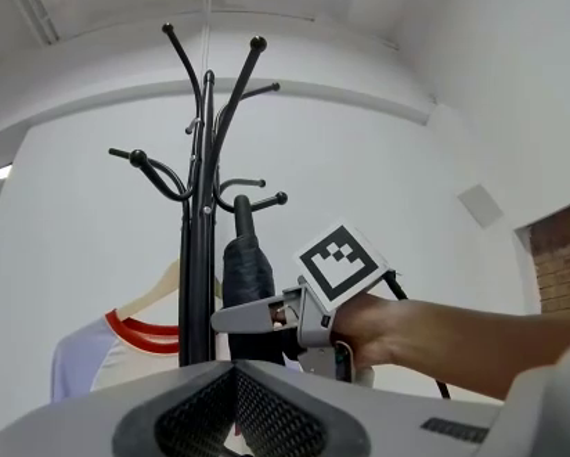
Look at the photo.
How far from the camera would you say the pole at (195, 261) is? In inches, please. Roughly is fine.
11 in or so.
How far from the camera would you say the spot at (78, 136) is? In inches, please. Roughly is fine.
26 in or so.
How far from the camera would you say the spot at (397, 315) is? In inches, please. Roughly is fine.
8 in or so.
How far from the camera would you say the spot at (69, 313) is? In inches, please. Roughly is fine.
16 in or so.
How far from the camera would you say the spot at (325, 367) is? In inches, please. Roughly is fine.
7 in or so.
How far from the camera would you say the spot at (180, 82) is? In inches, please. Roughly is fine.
33 in or so.
